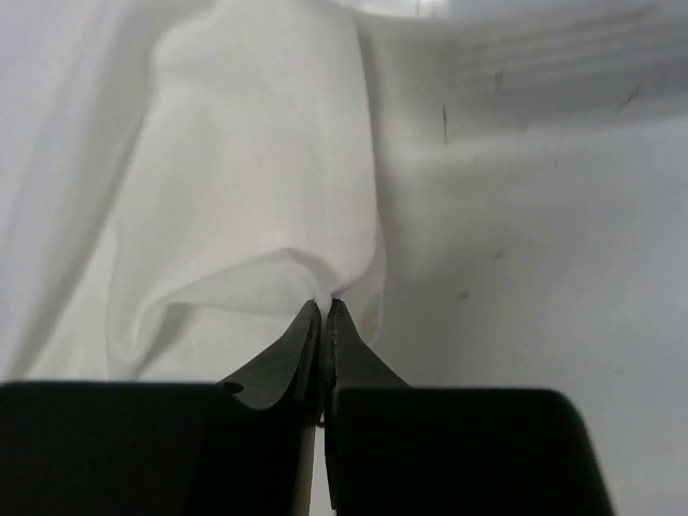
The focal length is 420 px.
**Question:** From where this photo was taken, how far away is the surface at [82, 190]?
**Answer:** About 190 millimeters.

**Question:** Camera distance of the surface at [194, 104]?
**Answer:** About 176 millimeters.

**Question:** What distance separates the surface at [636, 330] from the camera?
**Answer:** About 174 millimeters.

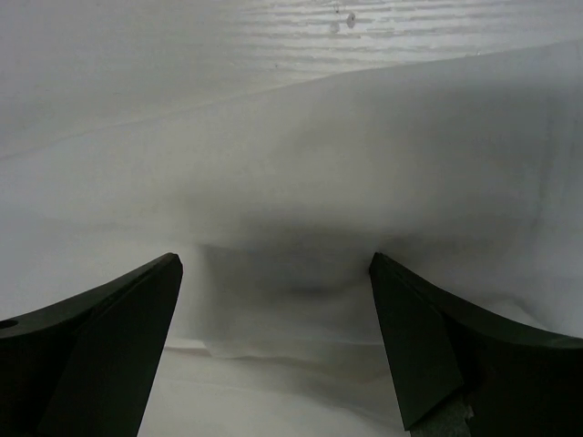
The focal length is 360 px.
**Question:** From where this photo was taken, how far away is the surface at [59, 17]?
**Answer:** About 159 millimeters.

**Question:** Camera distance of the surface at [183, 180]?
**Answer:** About 169 millimeters.

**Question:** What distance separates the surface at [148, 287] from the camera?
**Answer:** About 114 millimeters.

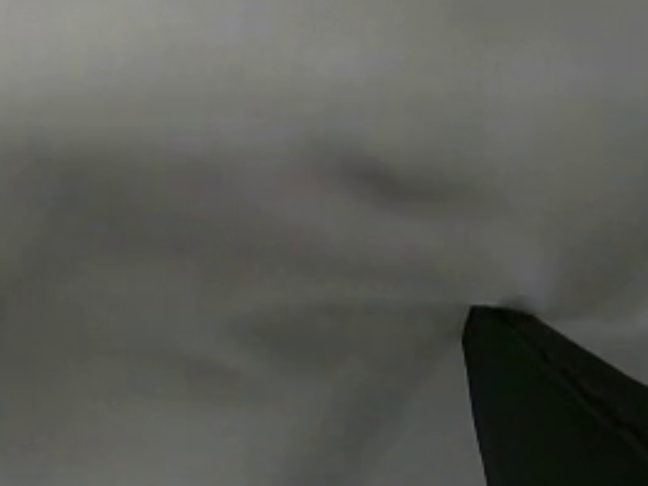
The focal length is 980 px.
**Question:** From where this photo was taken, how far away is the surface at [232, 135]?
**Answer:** About 138 millimeters.

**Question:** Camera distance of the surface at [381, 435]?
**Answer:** About 162 millimeters.

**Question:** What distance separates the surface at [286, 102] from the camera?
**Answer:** About 135 millimeters.

